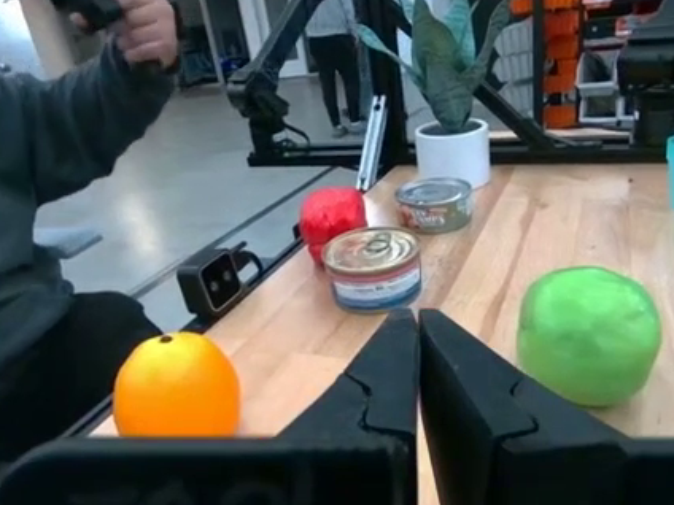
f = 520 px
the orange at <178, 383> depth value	0.289 meters
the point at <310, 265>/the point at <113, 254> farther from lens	The point at <113, 254>
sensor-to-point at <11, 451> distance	0.490 meters
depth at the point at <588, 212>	0.534 meters
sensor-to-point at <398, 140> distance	0.773 meters
